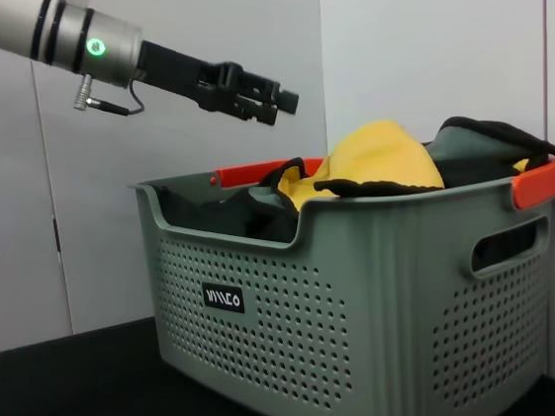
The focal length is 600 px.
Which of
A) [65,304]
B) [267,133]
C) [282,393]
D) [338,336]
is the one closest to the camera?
[338,336]

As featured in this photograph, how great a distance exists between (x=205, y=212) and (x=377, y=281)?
224mm

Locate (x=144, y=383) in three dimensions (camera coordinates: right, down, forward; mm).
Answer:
(-131, 175, 599)

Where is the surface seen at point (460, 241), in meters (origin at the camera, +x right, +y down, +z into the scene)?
(0.124, 0.023, 0.406)

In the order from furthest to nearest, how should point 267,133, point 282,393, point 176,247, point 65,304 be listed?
point 267,133
point 65,304
point 176,247
point 282,393

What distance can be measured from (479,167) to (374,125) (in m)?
0.12

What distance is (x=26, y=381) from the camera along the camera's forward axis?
24.70 inches

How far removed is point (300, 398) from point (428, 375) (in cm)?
10.5

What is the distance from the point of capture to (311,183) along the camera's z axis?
594 mm

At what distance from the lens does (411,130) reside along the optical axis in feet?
2.39

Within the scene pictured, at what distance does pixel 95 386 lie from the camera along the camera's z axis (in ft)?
1.98

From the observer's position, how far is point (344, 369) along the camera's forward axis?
0.43 meters

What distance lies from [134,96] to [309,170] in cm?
23.9

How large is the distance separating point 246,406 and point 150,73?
290mm

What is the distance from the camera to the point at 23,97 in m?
0.70

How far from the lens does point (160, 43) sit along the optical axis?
2.515ft

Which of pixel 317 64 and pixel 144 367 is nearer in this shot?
pixel 144 367

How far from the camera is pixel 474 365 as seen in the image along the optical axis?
44.1cm

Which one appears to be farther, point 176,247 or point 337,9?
point 337,9

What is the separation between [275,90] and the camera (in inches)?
19.95

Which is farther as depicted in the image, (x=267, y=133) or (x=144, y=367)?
(x=267, y=133)

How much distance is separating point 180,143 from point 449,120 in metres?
0.39

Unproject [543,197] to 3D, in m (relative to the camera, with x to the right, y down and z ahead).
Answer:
(0.205, -0.008, 0.465)
